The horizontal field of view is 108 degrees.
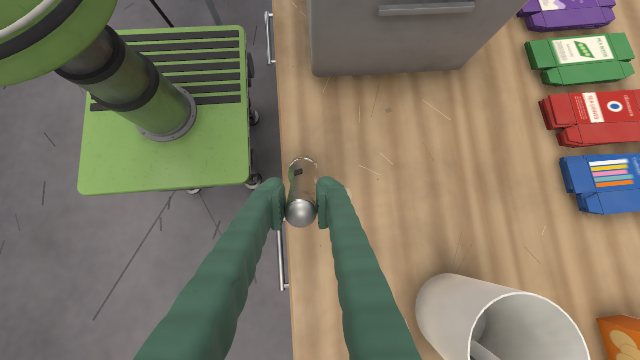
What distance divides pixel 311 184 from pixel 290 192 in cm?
3.2

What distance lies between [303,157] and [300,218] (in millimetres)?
146

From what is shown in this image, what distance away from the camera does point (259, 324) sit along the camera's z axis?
113.3cm

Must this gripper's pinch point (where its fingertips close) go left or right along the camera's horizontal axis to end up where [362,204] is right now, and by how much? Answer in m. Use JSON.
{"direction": "right", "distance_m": 0.086}

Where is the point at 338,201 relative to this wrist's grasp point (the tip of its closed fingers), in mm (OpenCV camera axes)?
(33, -2, -49)

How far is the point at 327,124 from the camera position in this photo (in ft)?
1.313

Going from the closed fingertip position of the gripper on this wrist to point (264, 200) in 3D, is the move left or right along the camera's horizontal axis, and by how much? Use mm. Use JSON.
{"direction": "left", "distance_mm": 25}

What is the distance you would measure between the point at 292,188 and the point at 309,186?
18mm

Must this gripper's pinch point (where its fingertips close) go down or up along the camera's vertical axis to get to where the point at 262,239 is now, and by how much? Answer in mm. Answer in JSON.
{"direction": "down", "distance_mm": 23}

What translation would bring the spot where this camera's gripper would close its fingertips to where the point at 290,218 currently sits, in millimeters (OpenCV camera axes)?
(-8, 17, -15)

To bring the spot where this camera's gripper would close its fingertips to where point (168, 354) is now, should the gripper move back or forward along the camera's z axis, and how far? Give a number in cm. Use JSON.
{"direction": "back", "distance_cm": 16.6}

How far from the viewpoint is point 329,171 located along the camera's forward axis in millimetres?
385

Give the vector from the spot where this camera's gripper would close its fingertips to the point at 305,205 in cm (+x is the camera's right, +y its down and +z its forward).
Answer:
(0.6, 0.5, -1.8)

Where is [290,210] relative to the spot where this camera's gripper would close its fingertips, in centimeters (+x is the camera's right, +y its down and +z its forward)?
(-0.8, 0.9, -1.7)

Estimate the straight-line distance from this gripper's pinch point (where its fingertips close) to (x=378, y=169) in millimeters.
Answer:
197

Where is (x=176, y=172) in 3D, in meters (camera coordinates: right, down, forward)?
(-0.448, -0.023, 0.739)

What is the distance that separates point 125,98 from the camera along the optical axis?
564 mm

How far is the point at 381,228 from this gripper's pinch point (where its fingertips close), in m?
0.189

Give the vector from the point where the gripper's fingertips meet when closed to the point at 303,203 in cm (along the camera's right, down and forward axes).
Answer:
(0.4, 0.3, -1.8)

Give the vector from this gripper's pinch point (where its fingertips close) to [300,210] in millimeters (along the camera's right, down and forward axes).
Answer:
(1, 10, -17)
